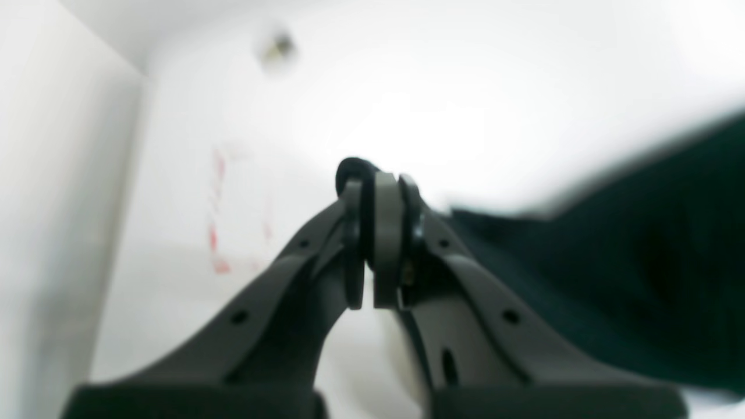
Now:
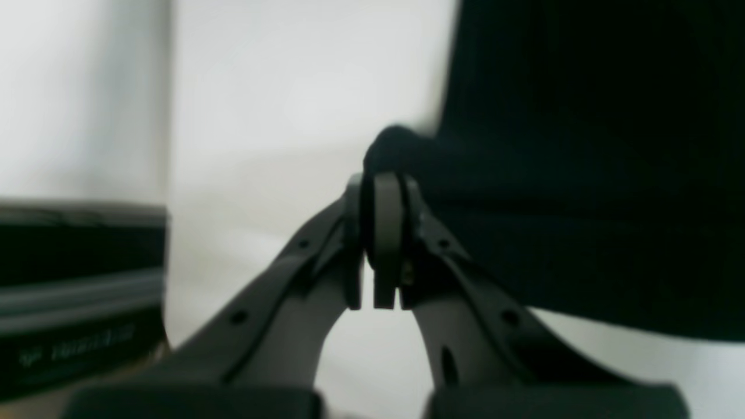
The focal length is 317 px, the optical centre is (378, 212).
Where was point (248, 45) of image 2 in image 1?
[148, 315]
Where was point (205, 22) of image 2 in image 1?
[113, 291]
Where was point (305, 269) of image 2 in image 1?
on the gripper
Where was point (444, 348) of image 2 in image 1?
on the gripper
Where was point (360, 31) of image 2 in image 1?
hidden
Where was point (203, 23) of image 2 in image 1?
[111, 292]
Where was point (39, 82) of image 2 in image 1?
out of view
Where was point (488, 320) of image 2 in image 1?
on the gripper
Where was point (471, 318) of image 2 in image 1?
on the gripper
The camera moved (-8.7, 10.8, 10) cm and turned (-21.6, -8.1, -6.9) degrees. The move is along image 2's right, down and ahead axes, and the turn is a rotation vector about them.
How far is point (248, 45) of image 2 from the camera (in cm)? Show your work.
Same point in image 1: (148, 315)
Lens distortion: small
With the camera's turn undone = (148, 315) rotated by (21.6, 8.1, 6.9) degrees = (214, 166)
Parallax in y = 166 − 45 = 121 px
Pixels from centre = 166 − 212 = -46 px
Depth = (focal length × move down − pixels from centre × move ahead) / parallax = (317 × 10.8 − (-46) × 10) / 121 = (3423.6 − (-460)) / 121 = 3883.6 / 121 = 32.1 cm
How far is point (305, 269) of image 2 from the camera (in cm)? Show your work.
Same point in image 1: it moves with the camera, so can't triangulate
Depth ≈ 7.9 cm
